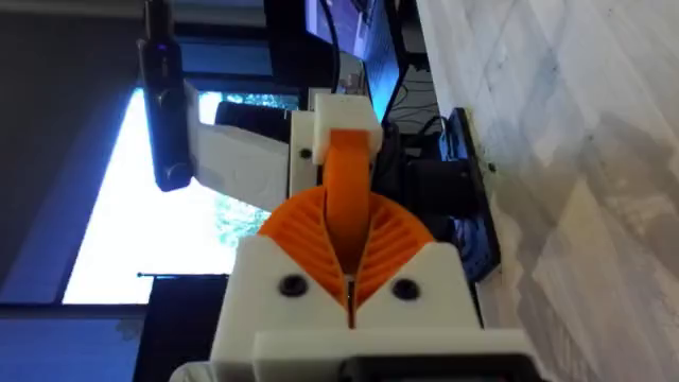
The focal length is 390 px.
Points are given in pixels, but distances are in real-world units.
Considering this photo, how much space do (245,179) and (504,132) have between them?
24.1 centimetres

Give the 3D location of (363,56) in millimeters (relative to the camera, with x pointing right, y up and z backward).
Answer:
(58, 392, -1180)

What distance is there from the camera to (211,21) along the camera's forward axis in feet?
13.876

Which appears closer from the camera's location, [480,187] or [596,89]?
[596,89]

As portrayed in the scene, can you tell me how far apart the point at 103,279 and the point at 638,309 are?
9.458ft

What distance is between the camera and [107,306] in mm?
2355

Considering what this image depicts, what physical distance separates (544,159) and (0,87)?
416.5cm

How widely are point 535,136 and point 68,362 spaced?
2733 mm

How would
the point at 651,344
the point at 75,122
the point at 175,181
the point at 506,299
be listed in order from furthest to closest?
the point at 75,122 → the point at 506,299 → the point at 175,181 → the point at 651,344

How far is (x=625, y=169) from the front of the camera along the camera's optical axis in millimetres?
221

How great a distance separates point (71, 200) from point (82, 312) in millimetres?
841

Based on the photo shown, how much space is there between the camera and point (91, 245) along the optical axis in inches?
101.57

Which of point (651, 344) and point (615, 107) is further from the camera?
point (615, 107)

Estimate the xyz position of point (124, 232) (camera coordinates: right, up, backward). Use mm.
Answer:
(-1512, -327, -2670)

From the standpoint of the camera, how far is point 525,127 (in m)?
0.330

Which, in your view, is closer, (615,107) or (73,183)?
(615,107)

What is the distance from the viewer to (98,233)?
2632mm

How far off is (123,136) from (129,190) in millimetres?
533

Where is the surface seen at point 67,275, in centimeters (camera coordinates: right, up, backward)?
(-174.1, -56.6, -243.5)

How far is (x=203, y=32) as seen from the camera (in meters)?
4.107

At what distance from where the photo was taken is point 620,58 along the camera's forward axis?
228mm

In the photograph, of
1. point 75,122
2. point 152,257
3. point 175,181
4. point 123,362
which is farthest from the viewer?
point 75,122

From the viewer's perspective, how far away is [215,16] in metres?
4.198
